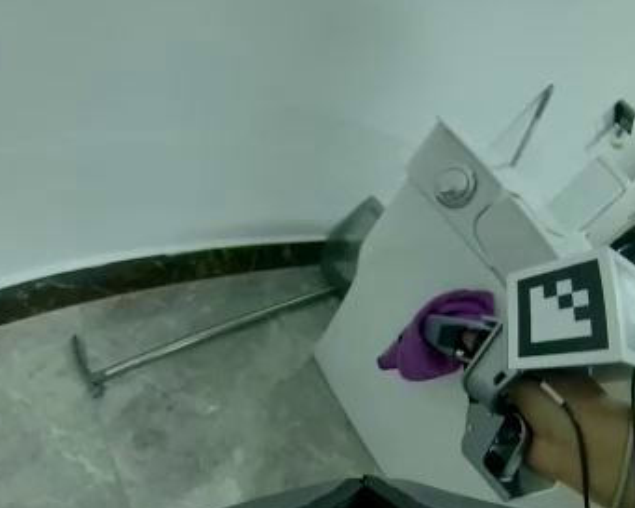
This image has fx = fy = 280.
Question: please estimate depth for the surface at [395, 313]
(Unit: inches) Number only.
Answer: 15.6

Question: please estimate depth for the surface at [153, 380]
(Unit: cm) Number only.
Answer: 44.5

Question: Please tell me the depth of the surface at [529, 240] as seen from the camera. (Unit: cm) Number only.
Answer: 24.0

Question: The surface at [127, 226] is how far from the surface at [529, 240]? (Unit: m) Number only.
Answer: 0.580

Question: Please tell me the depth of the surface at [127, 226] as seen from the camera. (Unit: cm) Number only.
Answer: 46.6

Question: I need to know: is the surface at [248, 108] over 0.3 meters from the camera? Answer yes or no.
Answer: Yes

